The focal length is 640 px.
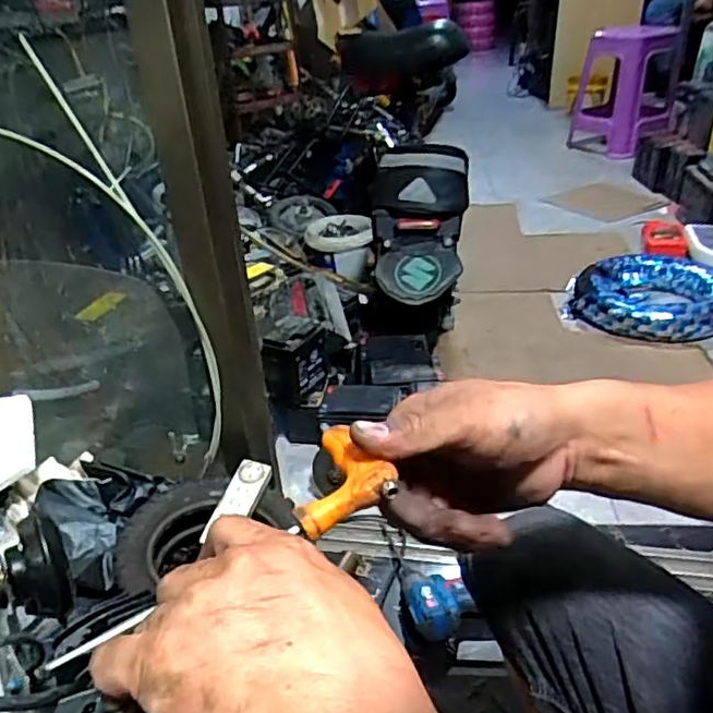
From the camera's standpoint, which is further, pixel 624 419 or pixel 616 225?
pixel 616 225

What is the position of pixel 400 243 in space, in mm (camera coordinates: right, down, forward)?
(94, -238, 1423)

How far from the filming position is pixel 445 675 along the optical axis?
0.83m

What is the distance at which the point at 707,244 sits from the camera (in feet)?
6.49

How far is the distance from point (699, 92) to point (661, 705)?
2608 mm

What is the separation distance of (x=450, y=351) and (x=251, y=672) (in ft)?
4.56

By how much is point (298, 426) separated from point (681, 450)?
94.5cm

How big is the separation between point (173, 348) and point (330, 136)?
140.2cm

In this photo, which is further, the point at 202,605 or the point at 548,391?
the point at 548,391

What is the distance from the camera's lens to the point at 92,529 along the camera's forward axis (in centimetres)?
86.8

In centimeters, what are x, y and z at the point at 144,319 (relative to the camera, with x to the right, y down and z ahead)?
(-43.1, -7.0, 131.5)

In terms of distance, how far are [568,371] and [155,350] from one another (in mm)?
951

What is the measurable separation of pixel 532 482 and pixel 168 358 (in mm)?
952

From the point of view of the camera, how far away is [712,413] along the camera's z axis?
407 millimetres

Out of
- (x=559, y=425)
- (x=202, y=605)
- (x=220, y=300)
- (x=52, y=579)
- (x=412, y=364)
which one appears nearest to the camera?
(x=202, y=605)

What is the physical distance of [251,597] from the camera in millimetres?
235

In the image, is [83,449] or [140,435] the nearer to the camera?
[83,449]

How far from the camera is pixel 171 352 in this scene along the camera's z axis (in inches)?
47.30

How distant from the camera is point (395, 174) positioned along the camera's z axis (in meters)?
1.43

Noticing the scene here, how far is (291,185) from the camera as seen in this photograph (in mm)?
2433

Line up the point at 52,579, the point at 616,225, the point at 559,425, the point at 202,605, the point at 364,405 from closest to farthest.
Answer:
the point at 202,605, the point at 52,579, the point at 559,425, the point at 364,405, the point at 616,225

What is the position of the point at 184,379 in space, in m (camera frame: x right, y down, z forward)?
(-0.333, 0.048, 1.241)

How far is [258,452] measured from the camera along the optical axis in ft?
3.63
